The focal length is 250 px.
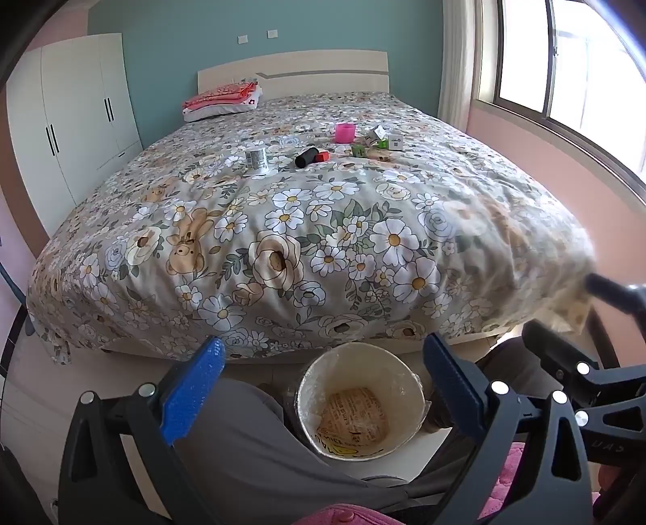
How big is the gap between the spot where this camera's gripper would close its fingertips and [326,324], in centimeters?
30.3

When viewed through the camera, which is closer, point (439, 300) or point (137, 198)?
point (439, 300)

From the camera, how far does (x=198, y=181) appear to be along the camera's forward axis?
0.56 metres

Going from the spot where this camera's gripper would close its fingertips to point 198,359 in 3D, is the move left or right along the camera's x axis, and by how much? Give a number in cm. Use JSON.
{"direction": "left", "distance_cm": 5.3}

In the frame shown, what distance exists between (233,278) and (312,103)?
1718 millimetres

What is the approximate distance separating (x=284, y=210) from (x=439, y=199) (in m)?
0.28

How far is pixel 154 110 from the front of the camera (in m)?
1.76

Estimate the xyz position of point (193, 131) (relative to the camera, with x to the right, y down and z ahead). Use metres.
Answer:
(-0.882, -0.909, 1.286)

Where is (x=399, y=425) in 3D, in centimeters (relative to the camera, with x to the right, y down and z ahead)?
(17.4, 36.9, 47.7)

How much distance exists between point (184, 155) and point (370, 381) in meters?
1.06

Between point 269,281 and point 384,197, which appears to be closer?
point 269,281

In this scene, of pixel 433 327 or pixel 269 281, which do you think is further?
pixel 433 327

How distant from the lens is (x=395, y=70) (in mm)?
1703

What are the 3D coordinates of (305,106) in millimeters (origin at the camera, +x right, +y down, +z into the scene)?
(-144, -1141, 1472)

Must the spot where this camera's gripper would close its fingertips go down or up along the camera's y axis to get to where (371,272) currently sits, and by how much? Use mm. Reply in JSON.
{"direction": "up", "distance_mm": 29}

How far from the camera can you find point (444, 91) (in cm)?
164.5

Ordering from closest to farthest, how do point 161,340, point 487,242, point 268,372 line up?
point 487,242 < point 161,340 < point 268,372

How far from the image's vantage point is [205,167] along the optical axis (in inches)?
24.06

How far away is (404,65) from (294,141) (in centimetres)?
194.3

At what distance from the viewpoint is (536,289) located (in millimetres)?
393

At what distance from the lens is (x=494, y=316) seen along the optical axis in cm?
45.2

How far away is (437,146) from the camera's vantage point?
2.260 ft

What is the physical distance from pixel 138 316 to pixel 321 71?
91.35 inches

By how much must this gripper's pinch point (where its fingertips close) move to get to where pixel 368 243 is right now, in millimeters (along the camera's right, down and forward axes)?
(65, -72, 237)

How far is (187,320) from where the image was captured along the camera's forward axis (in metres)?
0.38

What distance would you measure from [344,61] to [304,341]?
7.703 feet

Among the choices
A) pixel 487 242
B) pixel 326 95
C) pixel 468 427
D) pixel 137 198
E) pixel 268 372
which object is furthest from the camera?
pixel 326 95
